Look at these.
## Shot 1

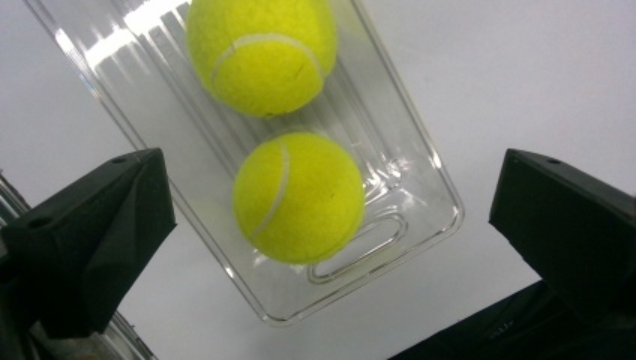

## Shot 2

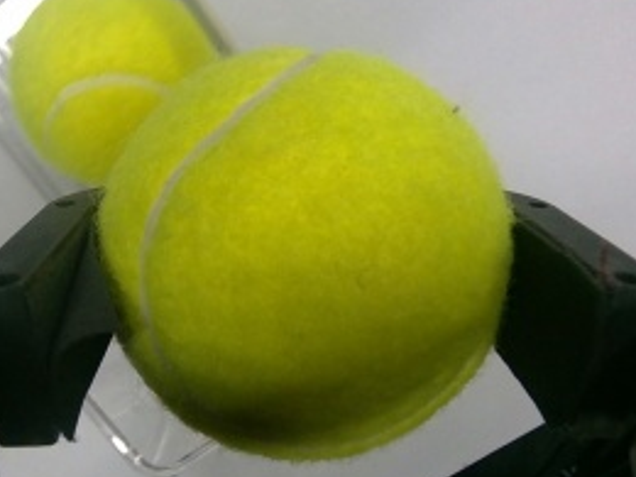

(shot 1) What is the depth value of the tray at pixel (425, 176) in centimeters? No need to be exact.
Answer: 21 centimetres
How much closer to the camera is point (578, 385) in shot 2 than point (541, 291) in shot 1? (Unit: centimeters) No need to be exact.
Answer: 17 centimetres
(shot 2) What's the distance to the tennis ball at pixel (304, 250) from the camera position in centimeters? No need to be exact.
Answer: 8 centimetres
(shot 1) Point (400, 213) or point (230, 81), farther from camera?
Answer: point (400, 213)
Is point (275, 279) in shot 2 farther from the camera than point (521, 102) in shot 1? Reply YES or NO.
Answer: NO
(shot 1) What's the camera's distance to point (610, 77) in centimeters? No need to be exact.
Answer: 20 centimetres
